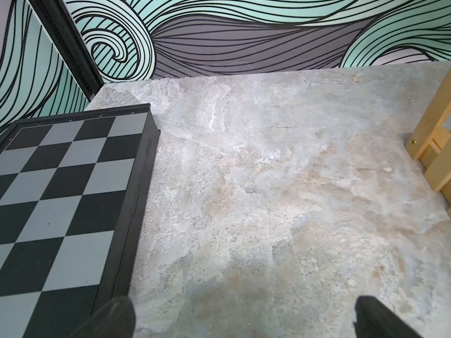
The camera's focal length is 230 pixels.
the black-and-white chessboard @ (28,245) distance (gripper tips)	167 mm
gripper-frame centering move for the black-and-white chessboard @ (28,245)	left 152 mm; down 26 mm
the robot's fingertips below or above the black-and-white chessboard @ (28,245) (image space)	below
